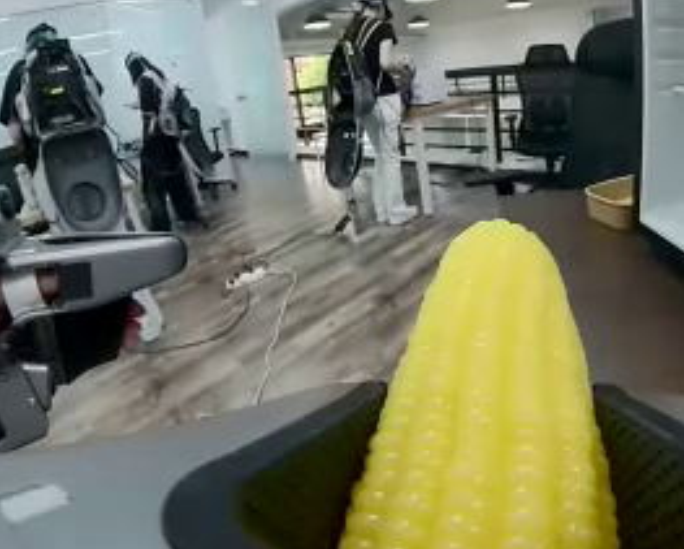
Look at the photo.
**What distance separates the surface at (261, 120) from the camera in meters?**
5.33 meters.

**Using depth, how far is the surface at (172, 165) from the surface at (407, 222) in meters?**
2.24 meters.

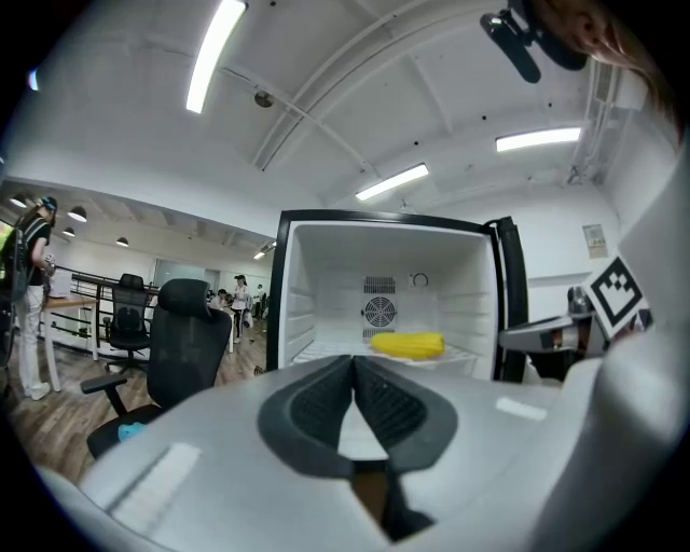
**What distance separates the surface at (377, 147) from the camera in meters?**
2.03 meters.

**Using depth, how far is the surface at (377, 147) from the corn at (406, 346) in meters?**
2.73 meters.

